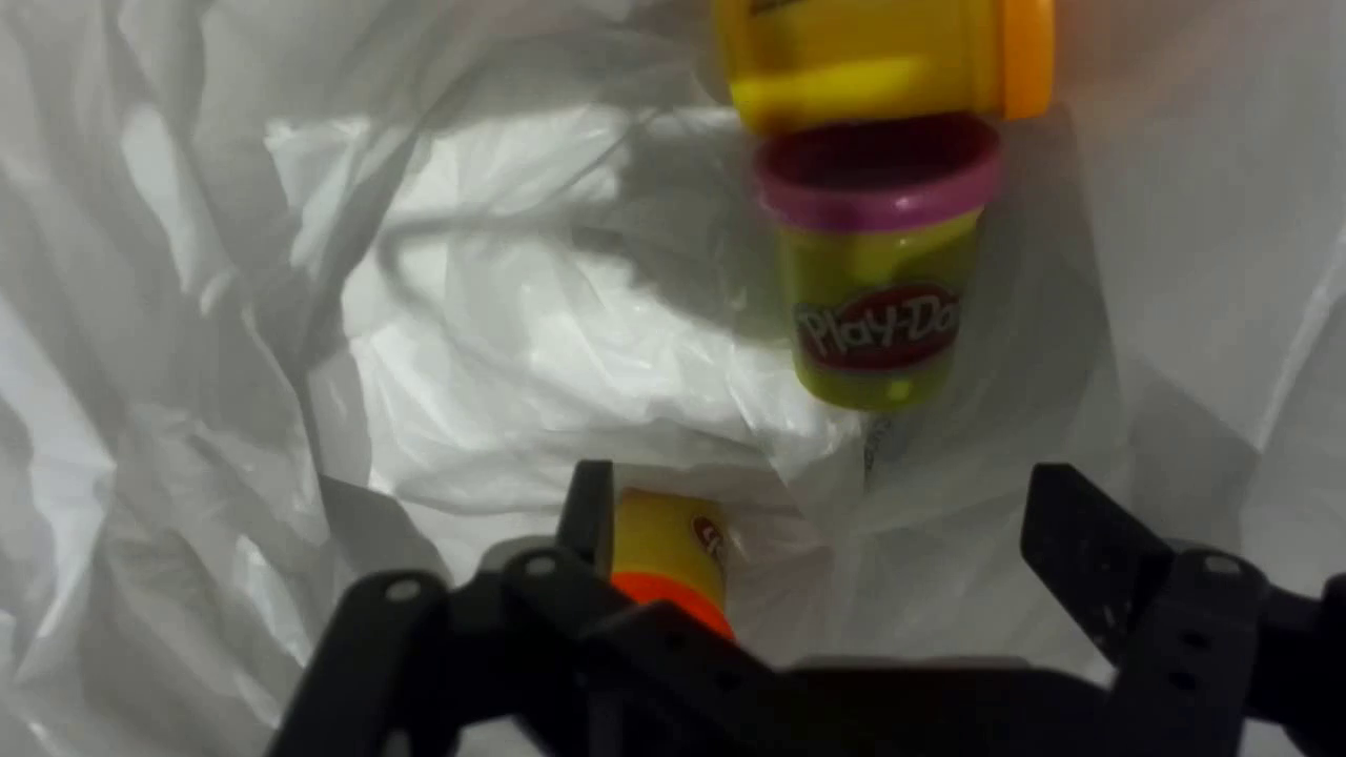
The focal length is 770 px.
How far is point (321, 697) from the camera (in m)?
0.087
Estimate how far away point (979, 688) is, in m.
0.092
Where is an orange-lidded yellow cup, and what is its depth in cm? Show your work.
Location: (834, 61)
Edges: (726, 67), (1053, 67)
Size in pixels = 1053 - 726 = 327 px
True size ≈ 5.7 cm
Depth = focal length × true size / size in pixels = 770 × 5.7 / 327 = 13.4 cm
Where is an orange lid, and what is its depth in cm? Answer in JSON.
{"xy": [1021, 69], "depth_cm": 13.3}
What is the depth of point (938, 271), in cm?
15.2
